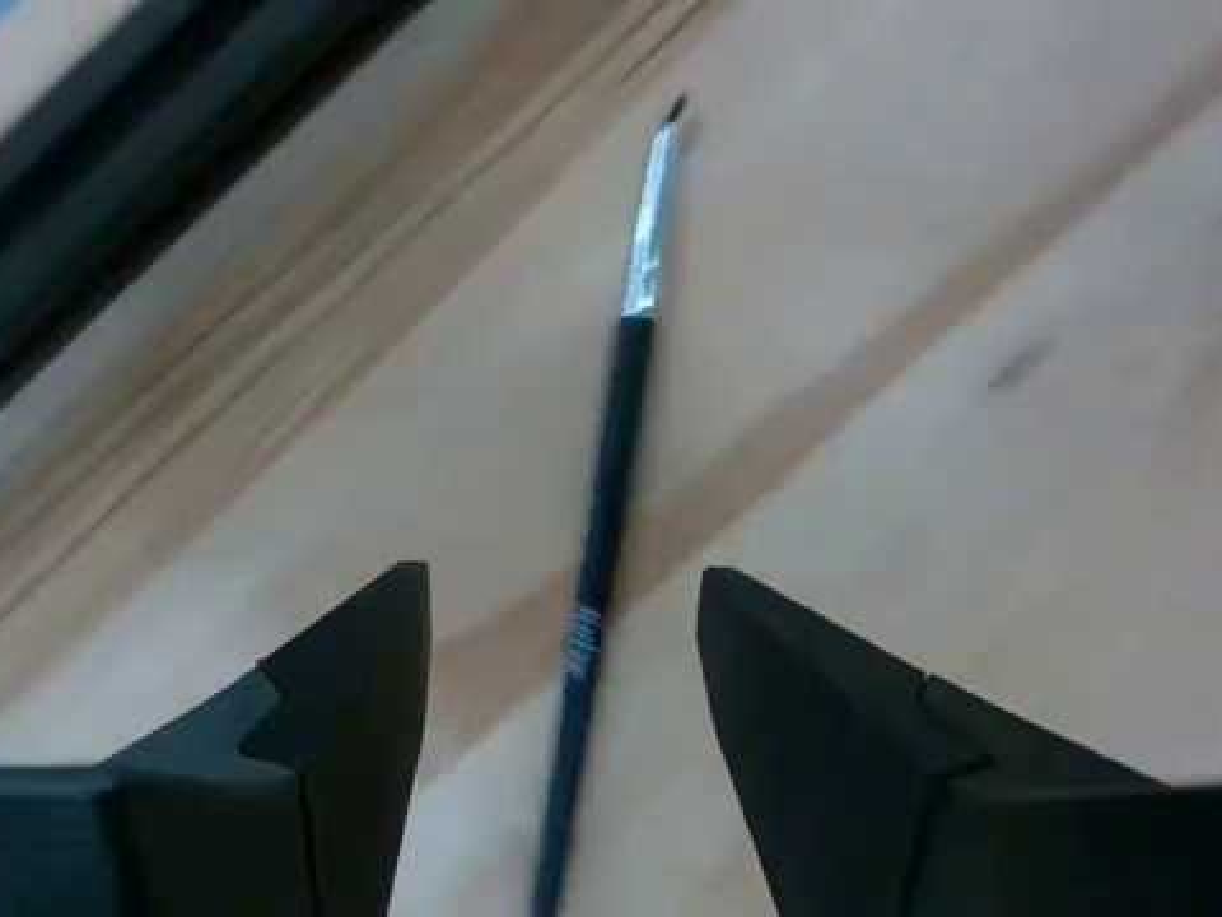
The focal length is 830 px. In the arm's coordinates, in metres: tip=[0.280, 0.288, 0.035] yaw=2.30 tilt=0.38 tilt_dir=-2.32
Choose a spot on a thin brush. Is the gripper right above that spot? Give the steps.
Thin brush: pixel (604, 485)
Where the gripper would land: (573, 587)
Offset right in the picture ≈ 0.005 m
Offset up in the picture ≈ 0.016 m
Picture right, in the arm's axes = (cos(yaw), sin(yaw)) = (cos(2.30), sin(2.30)) = (-0.666, 0.746)
Picture up, in the arm's axes = (-sin(yaw), cos(yaw)) = (-0.746, -0.666)
Move = offset right * picture right + offset up * picture up = 0.005 * (-0.666, 0.746) + 0.016 * (-0.746, -0.666) = (-0.015, -0.007) m
New position = tip + move = (0.280, 0.288) + (-0.015, -0.007) = (0.265, 0.281) m
Length of the move = sqrt((-0.015)^2 + (-0.007)^2) = 0.017 m
Lined up (within 0.02 m)? 0.017 < 0.02, so yes
